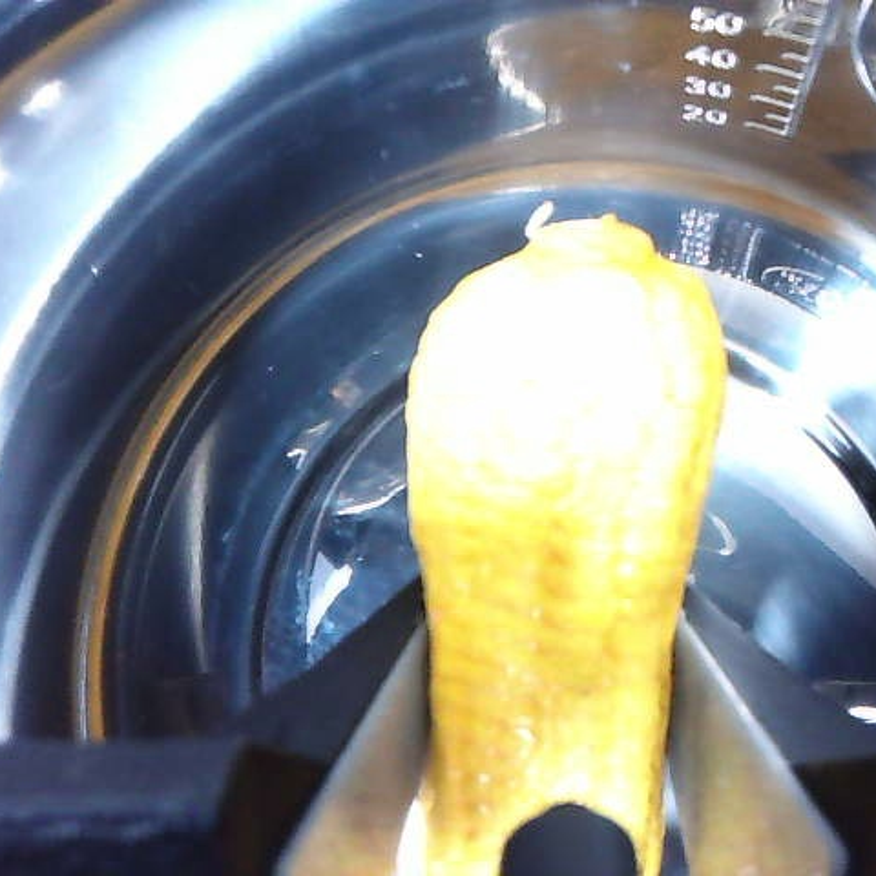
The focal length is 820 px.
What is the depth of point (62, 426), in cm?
15.0
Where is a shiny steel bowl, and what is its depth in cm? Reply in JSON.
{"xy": [181, 365], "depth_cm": 16.4}
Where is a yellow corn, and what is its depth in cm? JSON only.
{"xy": [563, 550], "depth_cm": 9.6}
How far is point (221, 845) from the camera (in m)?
0.054
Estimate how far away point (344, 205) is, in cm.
16.3
